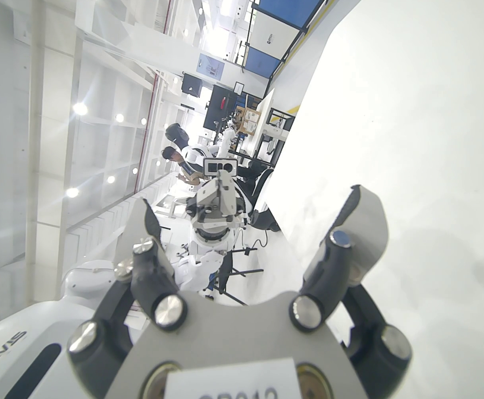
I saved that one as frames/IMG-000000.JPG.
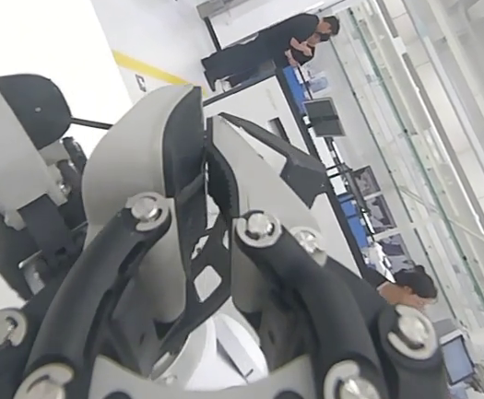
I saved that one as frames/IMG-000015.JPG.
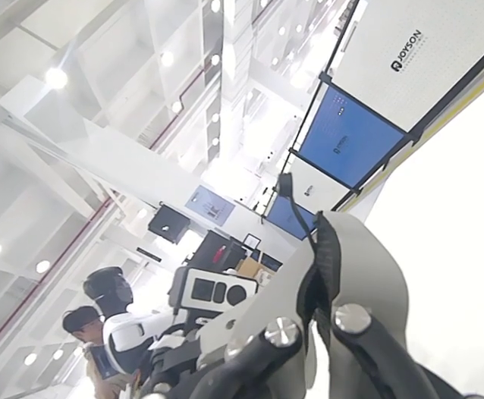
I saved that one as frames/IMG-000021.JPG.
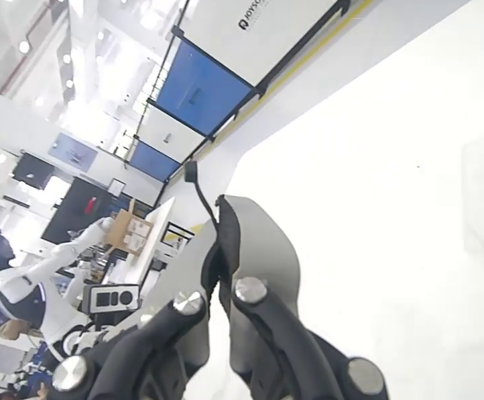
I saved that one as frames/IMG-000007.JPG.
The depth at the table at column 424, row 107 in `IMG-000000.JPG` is 0.20 metres.
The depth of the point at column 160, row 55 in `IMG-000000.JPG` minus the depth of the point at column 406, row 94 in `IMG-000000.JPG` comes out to 4.26 metres.
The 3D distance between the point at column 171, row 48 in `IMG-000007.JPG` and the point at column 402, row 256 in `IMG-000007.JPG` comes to 3.45 metres.
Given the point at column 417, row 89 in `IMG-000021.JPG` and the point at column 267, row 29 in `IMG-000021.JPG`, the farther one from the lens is the point at column 267, row 29 in `IMG-000021.JPG`.
